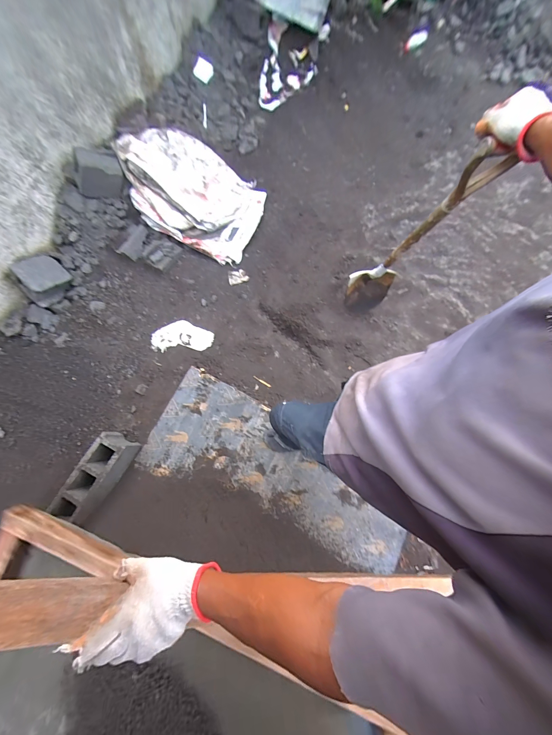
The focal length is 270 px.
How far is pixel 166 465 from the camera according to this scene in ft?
3.992

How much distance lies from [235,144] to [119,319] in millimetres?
1349

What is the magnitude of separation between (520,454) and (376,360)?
1299mm

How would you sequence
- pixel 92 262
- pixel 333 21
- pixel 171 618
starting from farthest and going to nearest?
pixel 333 21 > pixel 92 262 > pixel 171 618

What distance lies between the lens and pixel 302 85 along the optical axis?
1.760 m

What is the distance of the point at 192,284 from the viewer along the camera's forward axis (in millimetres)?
1491

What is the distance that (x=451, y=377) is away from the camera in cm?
27.0

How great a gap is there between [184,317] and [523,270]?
1827mm

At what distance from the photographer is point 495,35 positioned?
1.570 m

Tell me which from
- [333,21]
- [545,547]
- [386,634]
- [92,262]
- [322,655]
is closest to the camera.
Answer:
[545,547]

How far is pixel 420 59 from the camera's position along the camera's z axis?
165.8cm

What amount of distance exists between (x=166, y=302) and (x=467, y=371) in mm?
1495

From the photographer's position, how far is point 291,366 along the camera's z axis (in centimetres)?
141.8

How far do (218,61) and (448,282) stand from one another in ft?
6.846

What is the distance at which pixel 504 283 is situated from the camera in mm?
1418

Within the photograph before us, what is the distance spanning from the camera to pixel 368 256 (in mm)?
1512

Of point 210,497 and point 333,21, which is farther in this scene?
point 333,21

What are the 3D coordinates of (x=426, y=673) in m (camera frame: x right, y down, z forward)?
(0.085, 0.173, 0.151)

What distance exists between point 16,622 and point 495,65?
2917 mm

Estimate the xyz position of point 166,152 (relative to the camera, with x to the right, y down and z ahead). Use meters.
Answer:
(-0.568, -1.113, 1.381)

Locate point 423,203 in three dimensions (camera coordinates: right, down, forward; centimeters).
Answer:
(84.9, -94.6, 153.4)

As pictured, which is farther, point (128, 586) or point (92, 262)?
point (92, 262)

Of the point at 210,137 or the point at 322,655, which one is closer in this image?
the point at 322,655
